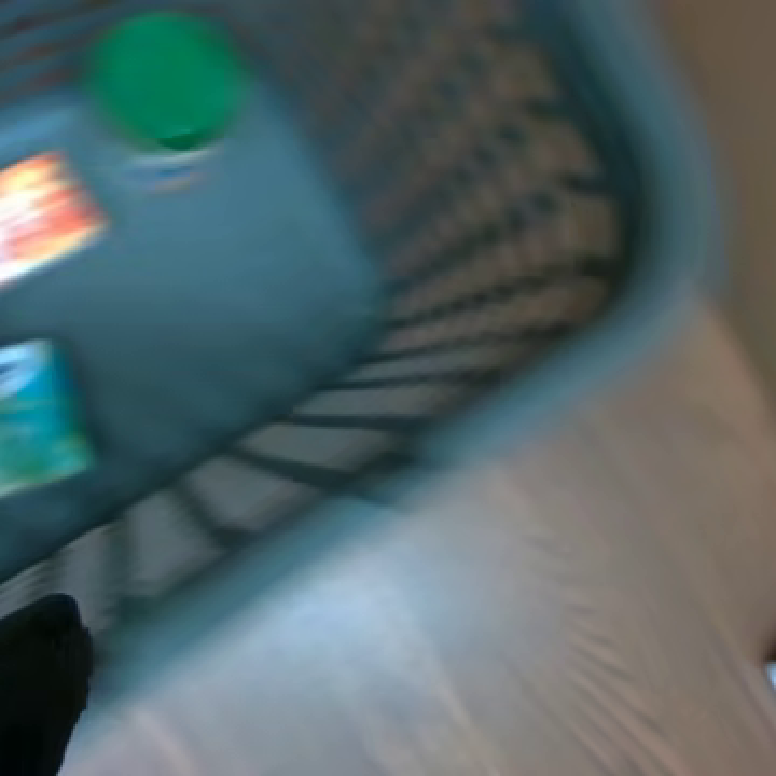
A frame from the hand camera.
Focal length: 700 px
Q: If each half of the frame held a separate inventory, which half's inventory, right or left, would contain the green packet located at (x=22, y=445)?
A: left
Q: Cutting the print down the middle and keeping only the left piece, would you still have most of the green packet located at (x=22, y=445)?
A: yes
